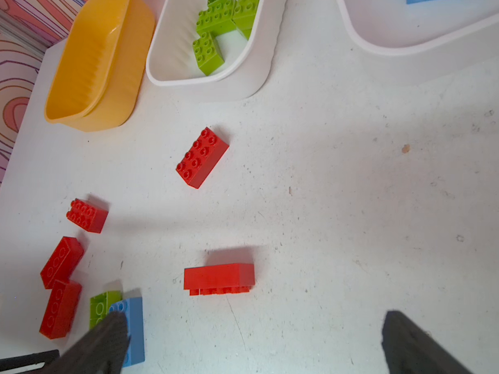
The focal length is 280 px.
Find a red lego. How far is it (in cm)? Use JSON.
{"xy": [208, 148], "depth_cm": 32.4}
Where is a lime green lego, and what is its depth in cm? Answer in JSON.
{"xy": [107, 299], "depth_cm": 33.1}
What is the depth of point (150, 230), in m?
0.358
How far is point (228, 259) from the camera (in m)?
0.292
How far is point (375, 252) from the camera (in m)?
0.229
